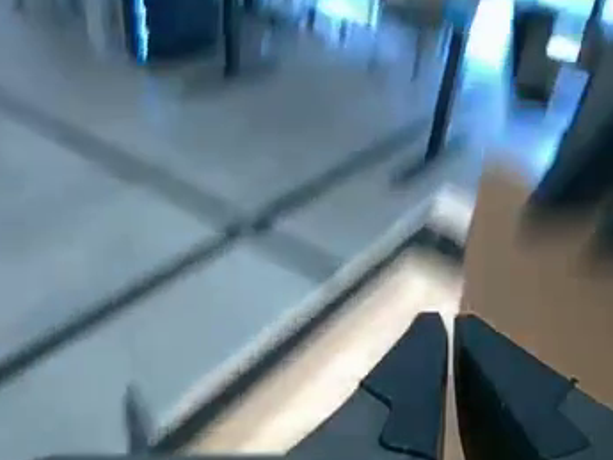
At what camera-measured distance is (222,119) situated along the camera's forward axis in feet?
9.660

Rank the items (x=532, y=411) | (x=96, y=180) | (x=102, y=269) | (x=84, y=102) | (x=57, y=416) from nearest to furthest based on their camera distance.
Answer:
1. (x=532, y=411)
2. (x=57, y=416)
3. (x=102, y=269)
4. (x=96, y=180)
5. (x=84, y=102)

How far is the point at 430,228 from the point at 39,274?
1449 mm

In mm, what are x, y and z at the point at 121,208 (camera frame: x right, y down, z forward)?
(-663, -76, 2244)

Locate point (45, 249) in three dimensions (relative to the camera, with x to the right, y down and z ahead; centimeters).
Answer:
(-83.2, 6.6, 201.6)

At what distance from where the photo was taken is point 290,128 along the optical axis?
9.606 feet

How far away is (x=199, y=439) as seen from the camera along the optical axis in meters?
0.551

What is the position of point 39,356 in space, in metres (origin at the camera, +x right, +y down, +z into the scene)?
(-0.693, 0.335, 1.637)

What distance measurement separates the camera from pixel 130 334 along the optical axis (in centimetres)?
171.9

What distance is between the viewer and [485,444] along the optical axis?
76 mm

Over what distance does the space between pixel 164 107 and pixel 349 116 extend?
928 millimetres

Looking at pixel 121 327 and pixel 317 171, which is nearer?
pixel 121 327

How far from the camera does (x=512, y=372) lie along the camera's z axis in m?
0.075

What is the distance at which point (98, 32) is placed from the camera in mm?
3219

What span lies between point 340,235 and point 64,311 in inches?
37.01

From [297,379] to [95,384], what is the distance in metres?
1.111

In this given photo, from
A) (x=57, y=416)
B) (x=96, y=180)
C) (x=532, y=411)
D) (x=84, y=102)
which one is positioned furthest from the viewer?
(x=84, y=102)

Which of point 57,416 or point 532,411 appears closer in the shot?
point 532,411

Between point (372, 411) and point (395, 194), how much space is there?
95.99 inches

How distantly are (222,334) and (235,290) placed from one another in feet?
0.651

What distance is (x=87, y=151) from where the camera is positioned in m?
2.587

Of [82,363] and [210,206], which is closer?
[82,363]

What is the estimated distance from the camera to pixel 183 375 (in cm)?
160.1
